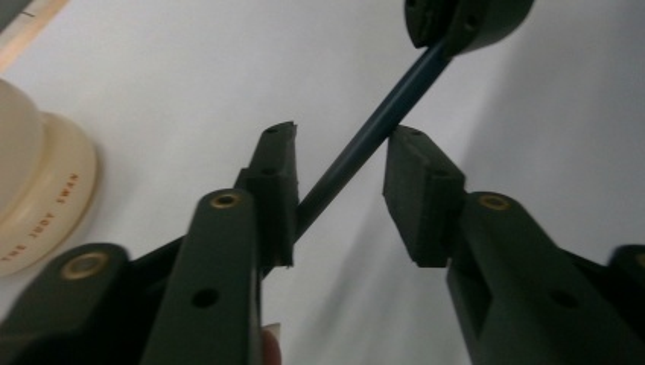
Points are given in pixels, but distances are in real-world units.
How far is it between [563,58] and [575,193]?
67 mm

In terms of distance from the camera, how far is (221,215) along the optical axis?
0.235 feet

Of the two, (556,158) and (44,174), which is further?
(44,174)

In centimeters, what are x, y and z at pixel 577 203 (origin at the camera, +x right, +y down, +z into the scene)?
(9.6, 0.8, 12.4)

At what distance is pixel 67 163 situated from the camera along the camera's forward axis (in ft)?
0.590

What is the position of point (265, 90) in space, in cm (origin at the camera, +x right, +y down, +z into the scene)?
(-3.4, -5.5, 19.5)

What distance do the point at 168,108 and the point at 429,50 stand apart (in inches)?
7.06

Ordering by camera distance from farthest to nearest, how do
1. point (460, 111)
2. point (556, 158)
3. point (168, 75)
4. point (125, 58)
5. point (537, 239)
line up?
point (125, 58) → point (168, 75) → point (460, 111) → point (556, 158) → point (537, 239)

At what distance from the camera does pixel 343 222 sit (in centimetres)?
14.7

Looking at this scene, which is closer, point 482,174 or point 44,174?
point 482,174

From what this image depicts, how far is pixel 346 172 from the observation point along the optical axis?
97 millimetres

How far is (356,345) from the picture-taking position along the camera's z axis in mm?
124

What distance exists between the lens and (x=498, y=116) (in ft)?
0.483

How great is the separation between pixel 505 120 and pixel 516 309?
0.116 meters

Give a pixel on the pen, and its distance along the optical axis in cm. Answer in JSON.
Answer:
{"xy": [358, 152], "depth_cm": 9.5}

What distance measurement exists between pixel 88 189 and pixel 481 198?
20.6cm

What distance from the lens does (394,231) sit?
0.454 ft

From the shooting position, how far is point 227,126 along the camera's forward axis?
0.629 ft
